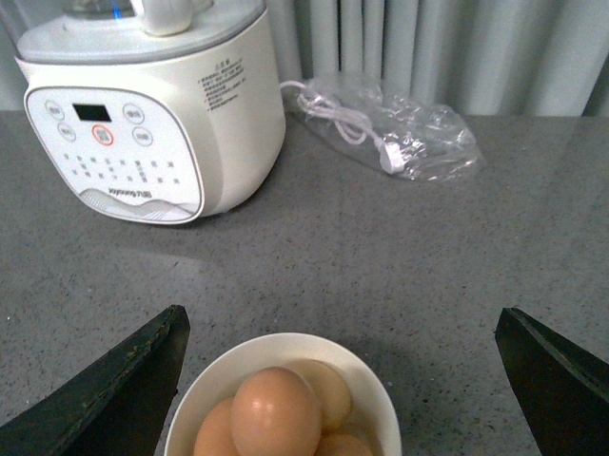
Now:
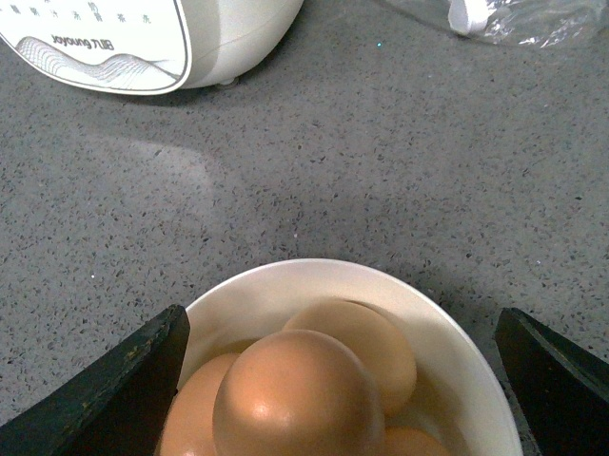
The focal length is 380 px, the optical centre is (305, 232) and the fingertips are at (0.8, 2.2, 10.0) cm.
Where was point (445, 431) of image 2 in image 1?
[370, 438]
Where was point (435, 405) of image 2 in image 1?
[364, 423]
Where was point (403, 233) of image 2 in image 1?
[349, 315]
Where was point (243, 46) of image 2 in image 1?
[237, 190]
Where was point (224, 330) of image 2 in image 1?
[227, 382]
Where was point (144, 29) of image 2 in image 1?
[174, 186]
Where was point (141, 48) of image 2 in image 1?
[170, 196]
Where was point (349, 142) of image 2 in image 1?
[312, 253]
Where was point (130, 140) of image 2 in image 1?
[155, 255]
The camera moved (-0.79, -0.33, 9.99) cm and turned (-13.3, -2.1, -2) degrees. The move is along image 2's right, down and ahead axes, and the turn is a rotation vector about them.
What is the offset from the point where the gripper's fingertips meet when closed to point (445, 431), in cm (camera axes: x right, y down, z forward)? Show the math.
Same point in image 1: (370, 438)
Lens distortion: small
With the camera's turn undone = (370, 438) rotated by (13.3, 2.1, 2) degrees = (373, 338)
Disparity in y = 338 - 431 = -93 px
Pixels from centre = 338 - 232 = 106 px
Depth = (focal length × move down - pixels from centre × move ahead) / disparity = (380 × (-0.33) - 106 × 9.99) / (-93) = (-125.4 - 1058.94) / (-93) = -1184.34 / (-93) = 12.7 cm
Right of the camera ≈ 4.7 cm
Down from the camera ≈ 6.8 cm
From the fingertips = (right, down, depth) - fingertips = (4.7, 6.8, 12.7) - (0.8, 2.2, 10.0) = (3.9, 4.6, 2.7) cm
Would closing now pinch that exact spot? no
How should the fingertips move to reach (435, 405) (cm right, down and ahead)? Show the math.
Same point in image 1: (364, 423)
Lens distortion: small
With the camera's turn undone = (364, 423) rotated by (13.3, 2.1, 2) degrees = (368, 325)
Disparity in y = 325 - 405 = -80 px
Pixels from centre = 325 - 232 = 93 px
Depth = (focal length × move down - pixels from centre × move ahead) / disparity = (380 × (-0.33) - 93 × 9.99) / (-80) = (-125.4 - 929.07) / (-80) = -1054.47 / (-80) = 13.2 cm
Right of the camera = (x - centre x) × depth / focal length = (435 - 305) × 13.2 / 380 = 4.5 cm
Down from the camera = (y - centre y) × depth / focal length = (405 - 232) × 13.2 / 380 = 6.0 cm
From the fingertips = (right, down, depth) - fingertips = (4.5, 6.0, 13.2) - (0.8, 2.2, 10.0) = (3.7, 3.8, 3.2) cm
Would closing now pinch that exact spot? no
